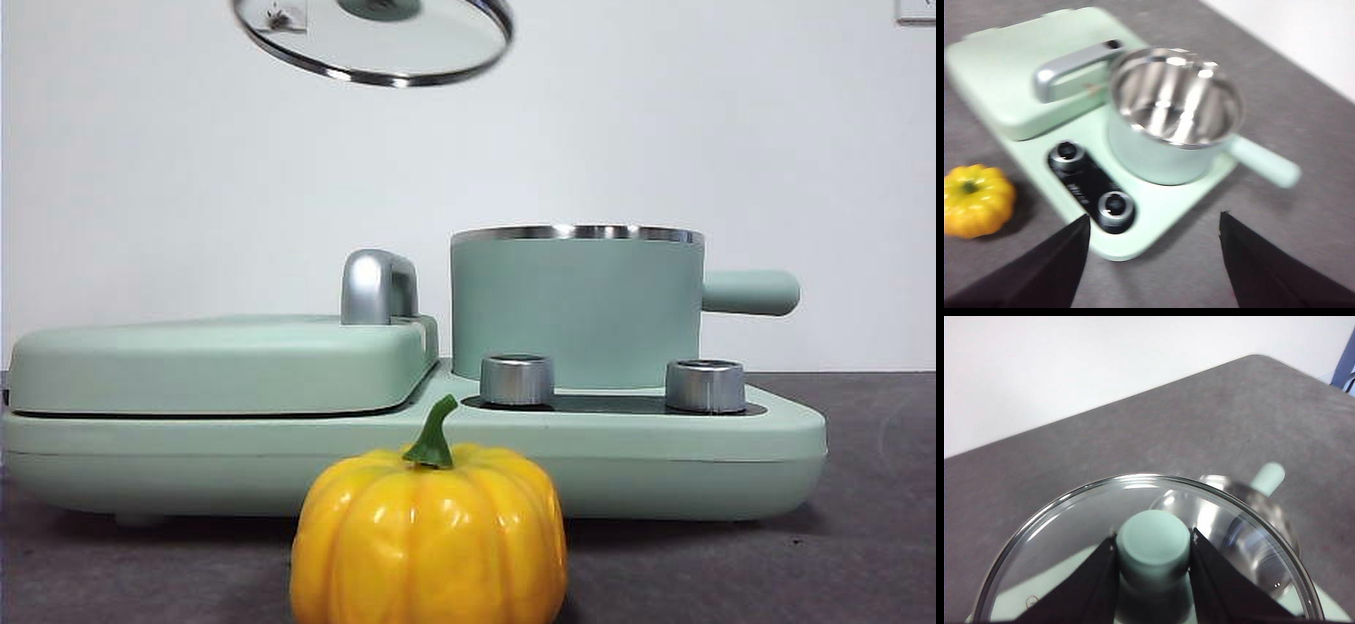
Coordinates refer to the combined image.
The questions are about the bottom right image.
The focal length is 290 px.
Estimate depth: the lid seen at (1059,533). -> 6.7in.
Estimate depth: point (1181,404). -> 28.0in.
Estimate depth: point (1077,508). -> 7.0in.
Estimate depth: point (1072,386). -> 24.4in.
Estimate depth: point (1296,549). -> 11.7in.
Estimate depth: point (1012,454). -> 22.4in.
